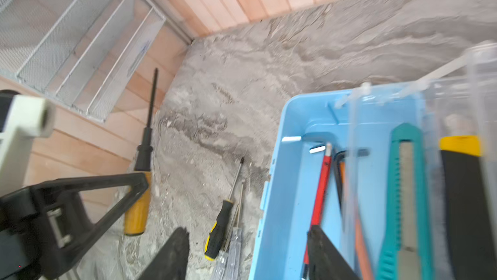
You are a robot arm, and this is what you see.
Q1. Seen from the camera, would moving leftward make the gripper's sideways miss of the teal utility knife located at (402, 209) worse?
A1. yes

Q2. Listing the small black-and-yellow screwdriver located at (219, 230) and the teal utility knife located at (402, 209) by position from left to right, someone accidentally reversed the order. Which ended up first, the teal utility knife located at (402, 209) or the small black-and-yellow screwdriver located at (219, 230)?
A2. the teal utility knife

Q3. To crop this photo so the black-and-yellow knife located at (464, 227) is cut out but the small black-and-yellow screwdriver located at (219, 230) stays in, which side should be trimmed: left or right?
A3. right

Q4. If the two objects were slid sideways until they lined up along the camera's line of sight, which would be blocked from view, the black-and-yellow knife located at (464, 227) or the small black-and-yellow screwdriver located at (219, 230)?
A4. the small black-and-yellow screwdriver

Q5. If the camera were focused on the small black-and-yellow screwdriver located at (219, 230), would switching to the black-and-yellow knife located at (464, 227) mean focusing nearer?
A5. yes

